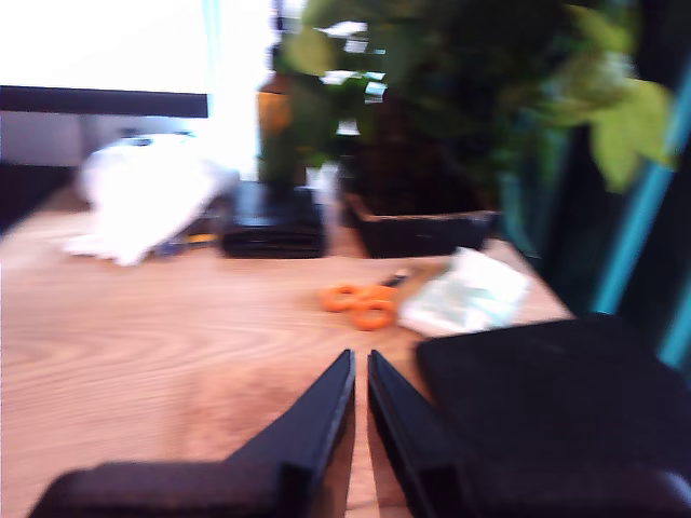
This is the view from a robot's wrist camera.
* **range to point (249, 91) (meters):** 0.491
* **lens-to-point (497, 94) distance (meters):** 0.387
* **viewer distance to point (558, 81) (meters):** 0.347
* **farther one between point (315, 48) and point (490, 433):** point (315, 48)
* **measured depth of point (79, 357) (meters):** 0.307
